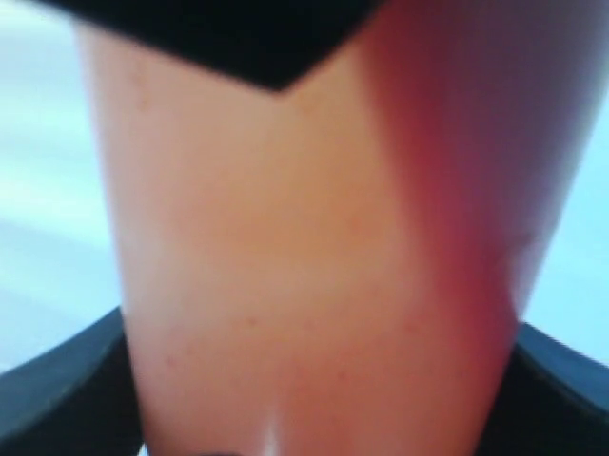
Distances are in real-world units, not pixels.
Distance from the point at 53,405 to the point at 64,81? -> About 33.7 centimetres.
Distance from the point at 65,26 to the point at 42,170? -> About 11.9 centimetres.
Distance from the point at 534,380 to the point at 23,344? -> About 51.9 centimetres.
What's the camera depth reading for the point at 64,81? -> About 34.8 centimetres.
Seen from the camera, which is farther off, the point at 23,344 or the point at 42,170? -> The point at 23,344.
